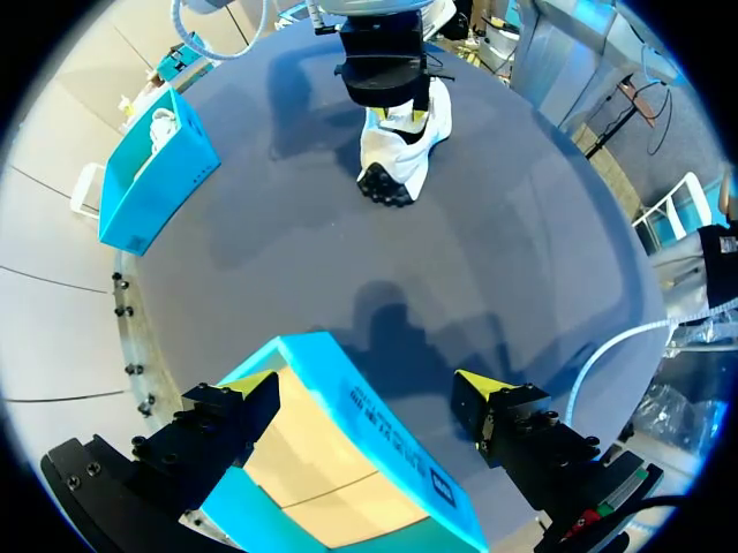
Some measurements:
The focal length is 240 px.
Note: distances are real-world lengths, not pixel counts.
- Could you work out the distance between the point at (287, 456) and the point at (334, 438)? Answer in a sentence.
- Taking depth into account, the point at (287, 456) and the point at (334, 438) are 93 mm apart.
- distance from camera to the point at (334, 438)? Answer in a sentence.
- Looking through the camera, the point at (334, 438) is about 298 mm away.
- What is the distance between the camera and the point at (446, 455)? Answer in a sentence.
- Seen from the camera, the point at (446, 455) lies at a depth of 279 mm.
